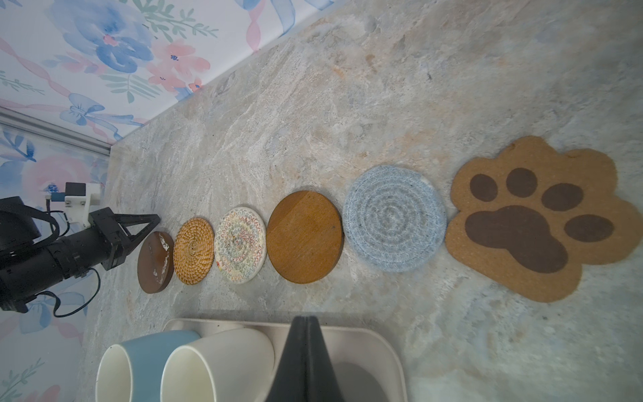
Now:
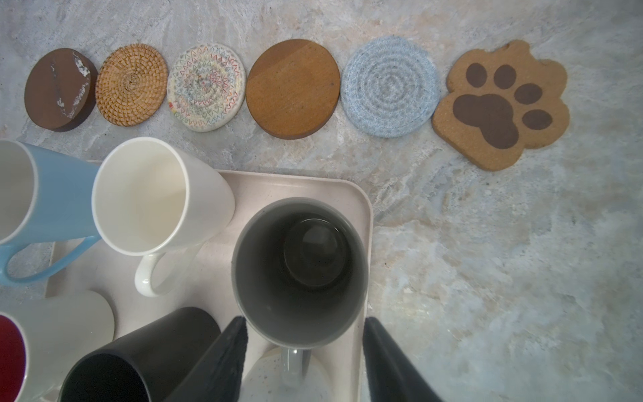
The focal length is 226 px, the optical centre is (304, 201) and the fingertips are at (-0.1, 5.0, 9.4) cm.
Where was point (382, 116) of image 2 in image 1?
[389, 250]
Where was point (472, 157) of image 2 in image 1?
[509, 286]
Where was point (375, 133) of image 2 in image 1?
[386, 269]
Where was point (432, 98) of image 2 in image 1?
[438, 223]
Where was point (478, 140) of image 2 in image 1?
[511, 265]
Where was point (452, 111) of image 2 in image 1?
[465, 234]
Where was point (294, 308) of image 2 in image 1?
out of view
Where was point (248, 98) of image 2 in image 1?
[269, 252]
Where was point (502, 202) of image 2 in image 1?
[576, 344]
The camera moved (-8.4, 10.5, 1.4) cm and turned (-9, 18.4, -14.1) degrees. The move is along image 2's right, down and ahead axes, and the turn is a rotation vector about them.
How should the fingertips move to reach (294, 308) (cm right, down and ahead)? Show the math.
Match in image 1: out of view, so can't triangulate
Estimated depth: about 17.5 cm
Right of the camera: about -0.8 cm
Down from the camera: about 7.8 cm
From the fingertips = (right, down, depth) - fingertips = (-0.8, 7.8, 17.5) - (-0.1, 5.0, 9.4) = (-0.7, 2.8, 8.1) cm
Would the fingertips close on that exact spot? no
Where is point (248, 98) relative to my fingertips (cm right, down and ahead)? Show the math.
Match in image 1: (269, 252)
Lens distortion: small, but non-square pixels can throw off triangulation
Estimated depth: about 26.2 cm
Right of the camera: about -6.5 cm
Down from the camera: about -11.1 cm
From the fingertips = (right, down, depth) - fingertips = (-6.5, -11.1, 26.2) - (-0.1, 5.0, 9.4) = (-6.4, -16.1, 16.8) cm
Would the fingertips close on that exact spot? no
